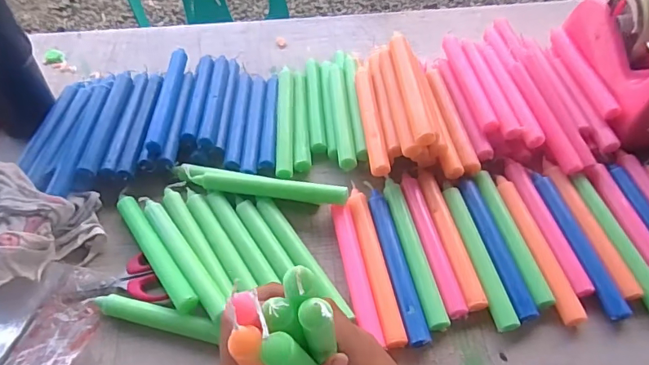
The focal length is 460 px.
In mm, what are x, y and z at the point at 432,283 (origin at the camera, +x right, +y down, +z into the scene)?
(97, 92, 415)

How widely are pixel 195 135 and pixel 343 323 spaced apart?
29.1 cm

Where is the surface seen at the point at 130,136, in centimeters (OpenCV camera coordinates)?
(-21.6, -5.0, 51.1)

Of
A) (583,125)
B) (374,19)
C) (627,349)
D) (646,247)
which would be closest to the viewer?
(627,349)

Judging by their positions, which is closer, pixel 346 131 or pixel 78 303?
pixel 78 303

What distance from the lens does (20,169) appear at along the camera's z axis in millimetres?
462

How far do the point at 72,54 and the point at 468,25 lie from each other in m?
0.566

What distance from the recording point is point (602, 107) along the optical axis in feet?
1.692

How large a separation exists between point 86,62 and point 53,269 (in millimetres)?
341

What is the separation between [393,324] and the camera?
1.281 ft

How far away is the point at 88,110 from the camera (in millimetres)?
526

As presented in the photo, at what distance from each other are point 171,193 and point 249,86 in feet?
0.610

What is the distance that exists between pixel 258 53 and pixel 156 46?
15.4 centimetres

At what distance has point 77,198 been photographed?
1.535ft

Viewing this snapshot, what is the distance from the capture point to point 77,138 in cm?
50.3

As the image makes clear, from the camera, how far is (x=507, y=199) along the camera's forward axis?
472mm

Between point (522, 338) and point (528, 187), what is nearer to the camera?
point (522, 338)

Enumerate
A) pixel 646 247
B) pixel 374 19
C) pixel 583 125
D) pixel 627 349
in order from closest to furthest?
pixel 627 349, pixel 646 247, pixel 583 125, pixel 374 19

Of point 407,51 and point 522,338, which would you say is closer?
point 522,338

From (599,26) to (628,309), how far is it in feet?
1.081

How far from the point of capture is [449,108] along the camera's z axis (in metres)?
0.535

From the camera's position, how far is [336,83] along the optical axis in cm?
57.5

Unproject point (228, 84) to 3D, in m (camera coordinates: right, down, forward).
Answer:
(-0.122, -0.123, 0.589)
